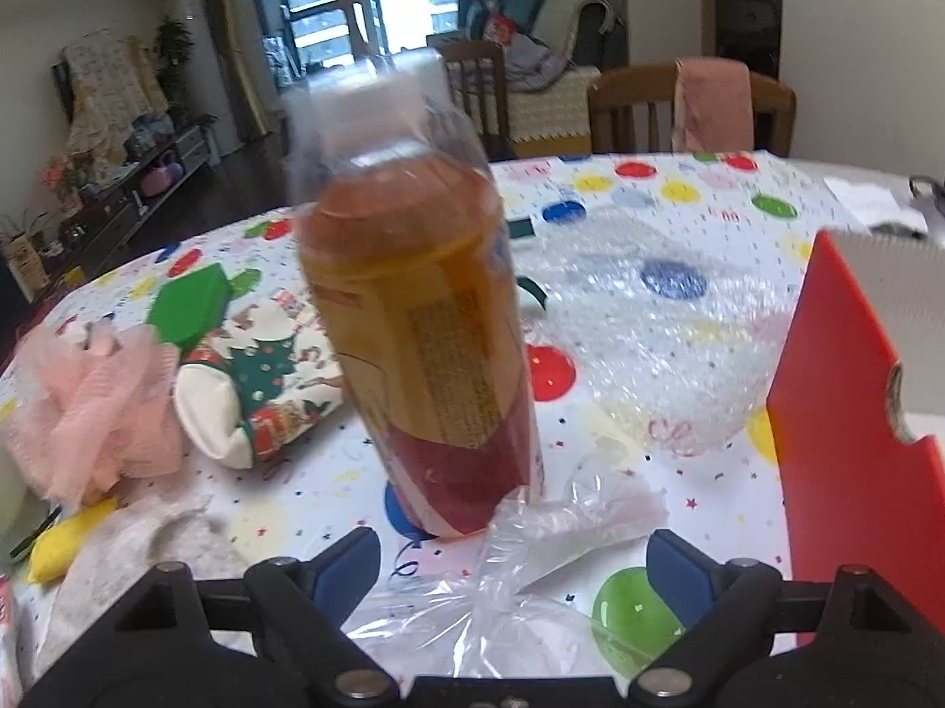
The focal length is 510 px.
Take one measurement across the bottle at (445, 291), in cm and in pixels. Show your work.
Physical span: about 5.8 cm
Endpoints: (323, 319), (514, 276)
Span in pixels = sqrt((514 - 323)^2 + (319 - 276)^2) = 196 px
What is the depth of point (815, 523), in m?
0.17
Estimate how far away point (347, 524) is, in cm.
22.7
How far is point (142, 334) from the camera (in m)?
0.23
